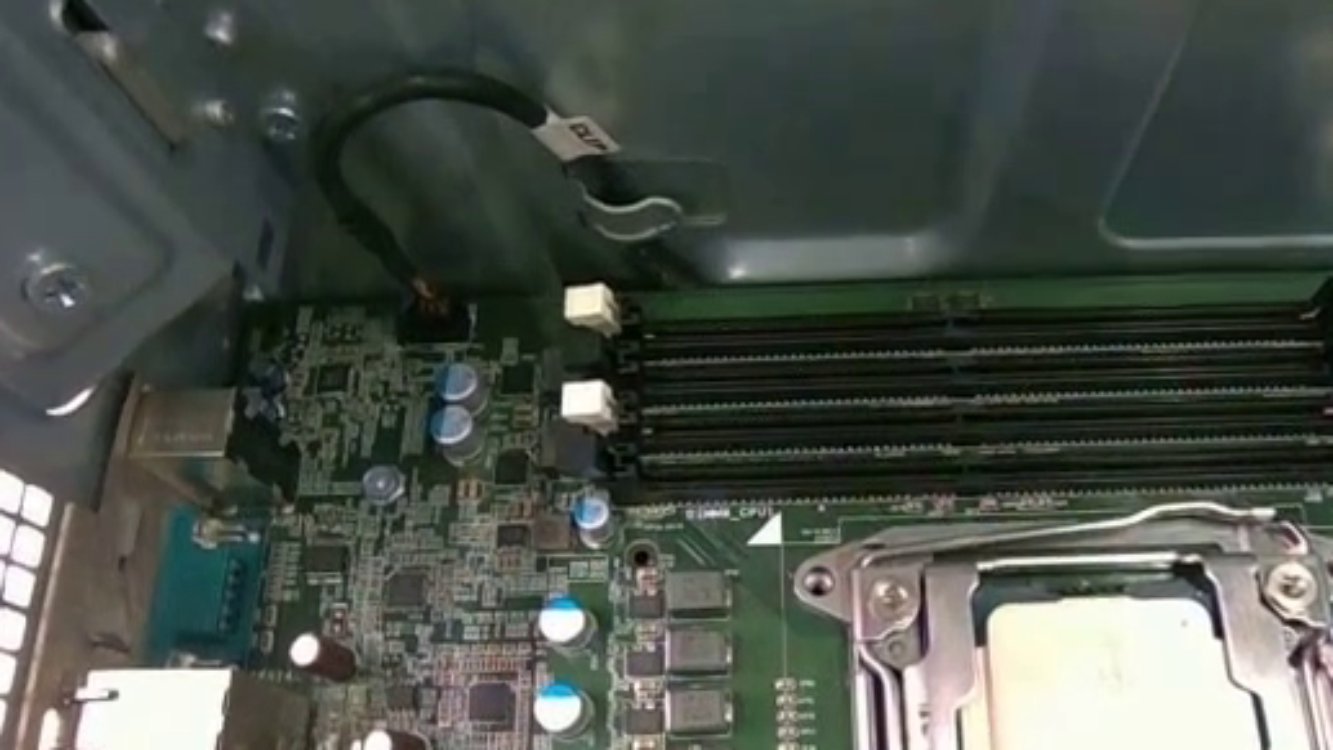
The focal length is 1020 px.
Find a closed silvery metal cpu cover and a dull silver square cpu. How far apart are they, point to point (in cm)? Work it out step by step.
Closed silvery metal cpu cover: at (919, 728), depth ≈ 16.9 cm
Dull silver square cpu: at (1112, 722), depth ≈ 16.7 cm
Difference in the image plane ≈ 3.1 cm
Depth difference = 16.9 − 16.7 = 0.2 cm
Distance = √(difference in the image plane² + depth difference²) = √(3.1² + 0.2²) = 3.1 cm
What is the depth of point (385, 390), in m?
0.200
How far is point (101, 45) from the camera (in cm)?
12.3
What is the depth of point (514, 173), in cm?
17.5
